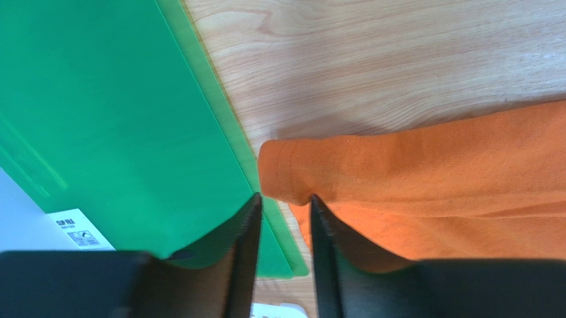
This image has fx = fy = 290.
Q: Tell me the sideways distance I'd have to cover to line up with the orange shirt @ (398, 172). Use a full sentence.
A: Laterally, the orange shirt @ (398, 172) lies away from the gripper tips by 52 mm right.
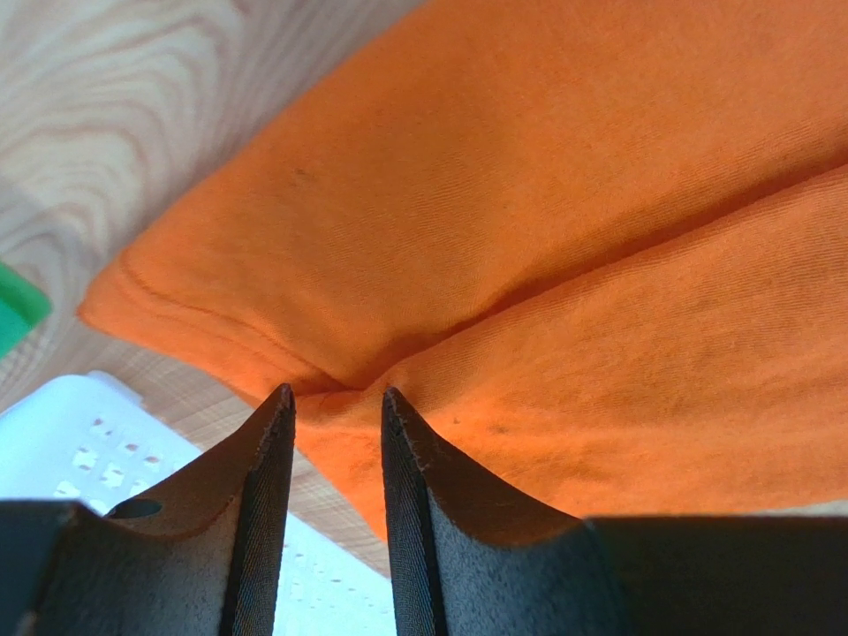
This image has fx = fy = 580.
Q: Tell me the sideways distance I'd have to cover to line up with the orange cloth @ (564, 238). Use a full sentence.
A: Laterally, the orange cloth @ (564, 238) lies away from the gripper tips by 48 mm right.
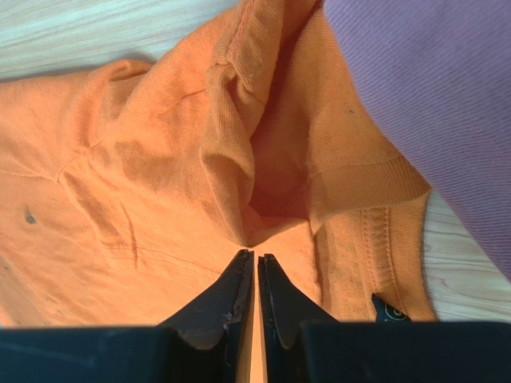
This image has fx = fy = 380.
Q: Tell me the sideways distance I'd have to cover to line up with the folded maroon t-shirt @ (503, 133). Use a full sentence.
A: Laterally, the folded maroon t-shirt @ (503, 133) lies away from the gripper tips by 42 mm right.
